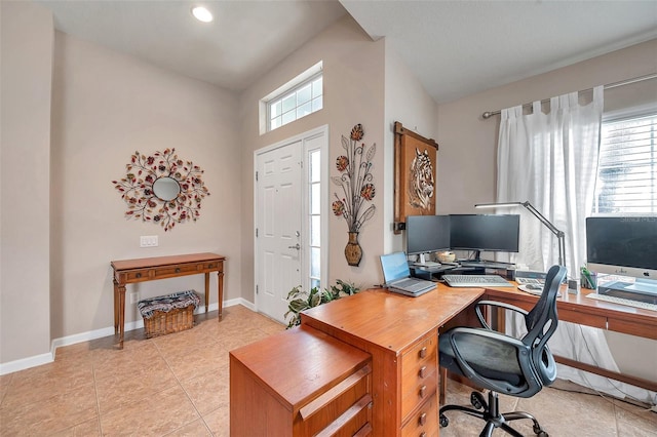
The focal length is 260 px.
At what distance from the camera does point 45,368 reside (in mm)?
2197

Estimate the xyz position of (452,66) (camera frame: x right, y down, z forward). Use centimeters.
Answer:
(108, -134, 230)

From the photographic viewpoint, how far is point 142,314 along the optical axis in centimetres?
274

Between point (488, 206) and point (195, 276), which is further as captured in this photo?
point (195, 276)

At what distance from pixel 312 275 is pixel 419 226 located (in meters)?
1.23

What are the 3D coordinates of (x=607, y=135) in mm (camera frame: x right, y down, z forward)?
(2107, -625, 1979)

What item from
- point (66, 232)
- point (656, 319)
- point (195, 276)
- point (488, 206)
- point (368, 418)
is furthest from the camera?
point (195, 276)

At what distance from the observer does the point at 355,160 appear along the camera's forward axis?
2.29 m

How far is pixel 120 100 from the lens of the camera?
9.52ft

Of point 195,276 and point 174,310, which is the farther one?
point 195,276

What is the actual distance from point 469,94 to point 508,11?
0.87m

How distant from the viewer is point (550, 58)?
207cm

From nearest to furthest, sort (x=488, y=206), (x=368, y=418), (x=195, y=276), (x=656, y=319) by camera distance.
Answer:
1. (x=368, y=418)
2. (x=656, y=319)
3. (x=488, y=206)
4. (x=195, y=276)

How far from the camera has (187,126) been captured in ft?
11.0

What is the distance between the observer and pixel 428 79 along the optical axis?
248cm

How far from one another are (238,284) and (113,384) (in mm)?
1836

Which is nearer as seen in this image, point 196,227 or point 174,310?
point 174,310

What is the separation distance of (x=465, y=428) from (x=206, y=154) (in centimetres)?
378

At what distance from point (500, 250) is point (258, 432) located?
213cm

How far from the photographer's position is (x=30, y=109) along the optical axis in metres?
2.21

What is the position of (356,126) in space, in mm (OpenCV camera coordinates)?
(243, -791, 2256)

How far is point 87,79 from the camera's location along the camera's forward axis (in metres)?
2.72

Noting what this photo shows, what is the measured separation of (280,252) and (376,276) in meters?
1.38
